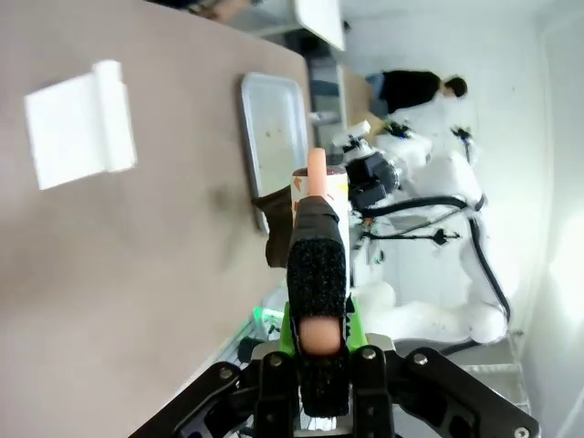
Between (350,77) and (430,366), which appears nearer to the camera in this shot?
(430,366)

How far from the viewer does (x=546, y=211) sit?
10.160 ft

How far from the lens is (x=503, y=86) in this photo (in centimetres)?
291.3

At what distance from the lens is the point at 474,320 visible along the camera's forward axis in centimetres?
78.8

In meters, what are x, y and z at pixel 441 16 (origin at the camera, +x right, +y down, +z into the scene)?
(1.610, -2.470, 2.898)

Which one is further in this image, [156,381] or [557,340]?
[557,340]

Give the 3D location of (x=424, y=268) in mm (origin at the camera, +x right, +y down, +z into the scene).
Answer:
(1560, 408, 3858)

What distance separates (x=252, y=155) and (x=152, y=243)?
0.990 feet

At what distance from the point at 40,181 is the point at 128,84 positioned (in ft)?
0.588

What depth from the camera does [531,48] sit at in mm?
2584

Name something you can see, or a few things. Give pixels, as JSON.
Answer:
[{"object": "handle", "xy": [315, 169]}]

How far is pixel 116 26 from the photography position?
32.5cm

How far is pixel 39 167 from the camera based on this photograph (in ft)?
0.860

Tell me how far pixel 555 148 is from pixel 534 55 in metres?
1.083

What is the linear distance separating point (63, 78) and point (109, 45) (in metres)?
0.086

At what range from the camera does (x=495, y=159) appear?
321.8 centimetres

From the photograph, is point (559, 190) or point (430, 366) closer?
point (430, 366)

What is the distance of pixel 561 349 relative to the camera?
248.2 cm
